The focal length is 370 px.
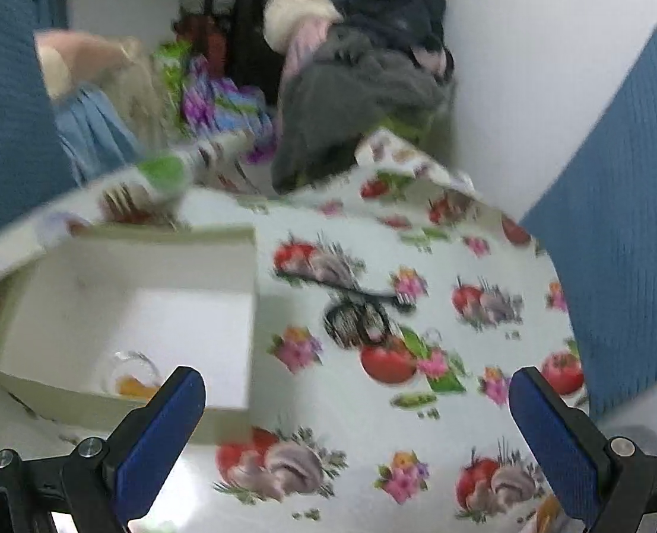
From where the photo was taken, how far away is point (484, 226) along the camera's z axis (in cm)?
58.4

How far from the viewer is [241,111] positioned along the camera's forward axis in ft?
4.225

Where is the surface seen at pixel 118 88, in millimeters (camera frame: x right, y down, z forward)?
(-439, -360, 596)

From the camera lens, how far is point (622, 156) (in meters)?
0.361

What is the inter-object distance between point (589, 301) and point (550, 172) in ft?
0.983

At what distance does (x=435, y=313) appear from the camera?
450 millimetres

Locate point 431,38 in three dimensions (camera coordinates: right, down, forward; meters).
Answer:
(0.278, -0.640, 0.852)

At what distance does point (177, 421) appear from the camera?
0.291 feet

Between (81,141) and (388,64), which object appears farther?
(388,64)

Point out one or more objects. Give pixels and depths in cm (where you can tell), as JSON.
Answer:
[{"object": "dark coiled bracelet", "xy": [358, 321]}, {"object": "orange pendant", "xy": [133, 380], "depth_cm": 30.9}, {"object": "white open box", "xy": [139, 315], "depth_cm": 37.2}, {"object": "fruit-print tablecloth", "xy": [364, 458], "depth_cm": 31.2}]

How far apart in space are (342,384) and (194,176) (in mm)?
391

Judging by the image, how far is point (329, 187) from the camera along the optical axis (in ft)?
2.791

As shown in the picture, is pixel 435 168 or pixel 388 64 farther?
pixel 388 64

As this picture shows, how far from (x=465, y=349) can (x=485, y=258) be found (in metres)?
0.183

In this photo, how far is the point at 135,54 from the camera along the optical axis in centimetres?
64.6

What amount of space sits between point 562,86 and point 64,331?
2.876 ft

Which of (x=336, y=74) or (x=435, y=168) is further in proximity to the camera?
(x=336, y=74)

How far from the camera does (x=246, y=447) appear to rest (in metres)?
0.299
